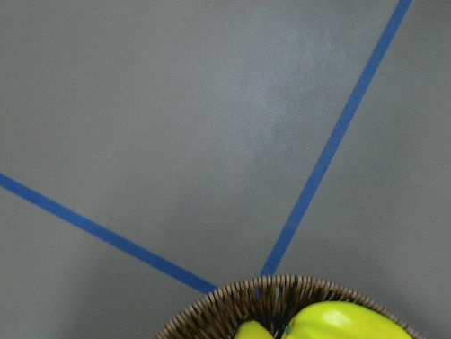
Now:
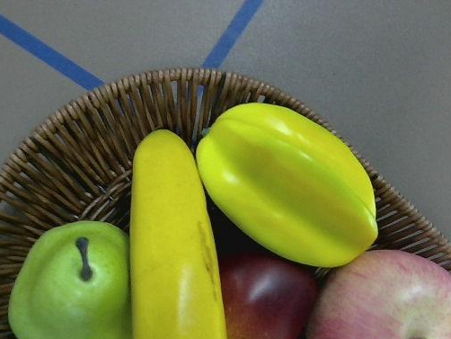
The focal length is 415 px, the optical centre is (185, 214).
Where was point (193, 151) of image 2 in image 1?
[276, 336]
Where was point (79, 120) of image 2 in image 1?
[187, 325]
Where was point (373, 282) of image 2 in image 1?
out of view
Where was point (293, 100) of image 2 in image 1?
[355, 293]
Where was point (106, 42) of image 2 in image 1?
[195, 244]
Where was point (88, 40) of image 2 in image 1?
[181, 244]
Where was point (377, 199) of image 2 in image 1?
out of view
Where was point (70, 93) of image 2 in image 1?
[171, 289]
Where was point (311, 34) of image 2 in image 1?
[359, 218]
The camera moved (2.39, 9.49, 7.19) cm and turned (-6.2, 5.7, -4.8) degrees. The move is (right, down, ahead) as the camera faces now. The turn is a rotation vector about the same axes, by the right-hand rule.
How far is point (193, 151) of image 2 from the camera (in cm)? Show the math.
Same point in image 1: (276, 336)
Lens distortion: small
With the camera's turn undone = (276, 336) rotated by (6.2, -5.7, 4.8) degrees = (224, 292)
Disparity in y = 292 − 151 = 141 px
Pixels from centre = 292 − 214 = 78 px
Depth = (focal length × move down − pixels from centre × move ahead) ÷ disparity = (415 × 9.49 − 78 × 7.19) ÷ 141 = (3938.35 − 560.82) ÷ 141 = 3377.53 ÷ 141 = 24.0 cm
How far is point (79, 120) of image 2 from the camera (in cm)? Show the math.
Same point in image 1: (187, 325)
Lens distortion: small
With the camera's turn undone = (187, 325) rotated by (6.2, -5.7, 4.8) degrees = (139, 277)
Disparity in y = 277 − 120 = 157 px
Pixels from centre = 277 − 214 = 63 px
Depth = (focal length × move down − pixels from centre × move ahead) ÷ disparity = (415 × 9.49 − 63 × 7.19) ÷ 157 = (3938.35 − 452.97) ÷ 157 = 3485.38 ÷ 157 = 22.2 cm
